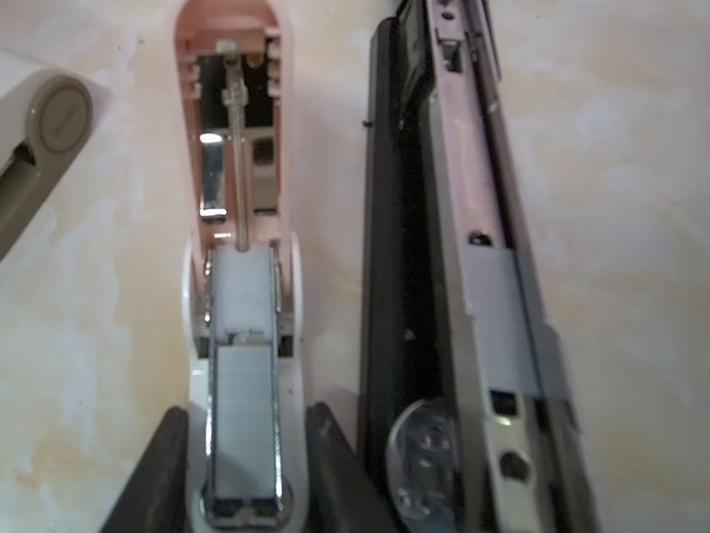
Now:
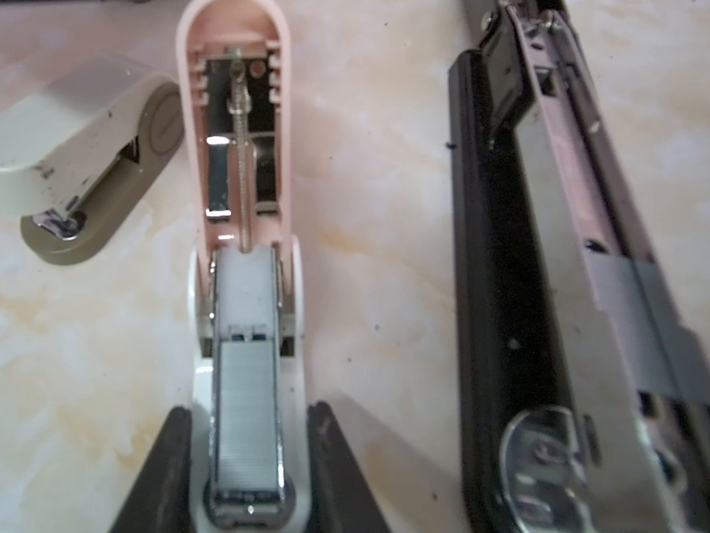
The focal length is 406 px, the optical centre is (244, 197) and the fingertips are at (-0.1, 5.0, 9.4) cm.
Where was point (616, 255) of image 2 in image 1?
[500, 247]
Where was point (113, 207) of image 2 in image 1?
[9, 214]
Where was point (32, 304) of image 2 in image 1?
out of view
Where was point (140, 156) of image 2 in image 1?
[35, 157]
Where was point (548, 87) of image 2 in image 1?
[455, 61]
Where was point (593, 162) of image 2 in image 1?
[490, 144]
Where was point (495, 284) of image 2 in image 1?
[397, 273]
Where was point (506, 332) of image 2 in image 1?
[404, 323]
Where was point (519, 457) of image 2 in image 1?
[407, 450]
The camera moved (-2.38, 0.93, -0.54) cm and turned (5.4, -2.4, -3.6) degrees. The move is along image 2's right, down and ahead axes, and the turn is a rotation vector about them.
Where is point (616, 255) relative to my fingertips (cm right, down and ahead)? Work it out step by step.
In image 1: (500, 247)
Lens distortion: small
With the camera's turn undone = (500, 247) rotated by (-5.4, 2.4, 3.6) degrees = (524, 306)
Parallax in x = 524 − 616 = -92 px
Pixels from centre = 524 − 244 = 280 px
Depth = (focal length × move right − pixels from centre × move ahead) / parallax = (406 × (-2.38) − 280 × (-0.54)) / (-92) = (-966.28 − (-151.2)) / (-92) = -815.08 / (-92) = 8.9 cm
Right of the camera = (x − centre x) × depth / focal length = (616 − 244) × 8.9 / 406 = 8.2 cm
Down from the camera = (y − centre y) × depth / focal length = (255 − 197) × 8.9 / 406 = 1.3 cm
Offset = (right, down, depth) − fingertips = (8.2, 1.3, 8.9) − (-0.1, 5.0, 9.4) = (8.3, -3.7, -0.5) cm
Between the fingers? no
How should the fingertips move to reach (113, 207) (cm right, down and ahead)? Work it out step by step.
In image 1: (9, 214)
Lens distortion: small
With the camera's turn undone = (9, 214) rotated by (-5.4, 2.4, 3.6) degrees = (28, 238)
Parallax in x = 28 − 113 = -85 px
Pixels from centre = 28 − 244 = -216 px
Depth = (focal length × move right − pixels from centre × move ahead) / parallax = (406 × (-2.38) − (-216) × (-0.54)) / (-85) = (-966.28 − 116.64) / (-85) = -1082.92 / (-85) = 12.7 cm
Right of the camera = (x − centre x) × depth / focal length = (113 − 244) × 12.7 / 406 = -4.1 cm
Down from the camera = (y − centre y) × depth / focal length = (207 − 197) × 12.7 / 406 = 0.3 cm
Offset = (right, down, depth) − fingertips = (-4.1, 0.3, 12.7) − (-0.1, 5.0, 9.4) = (-4.0, -4.7, 3.3) cm
Between the fingers? no
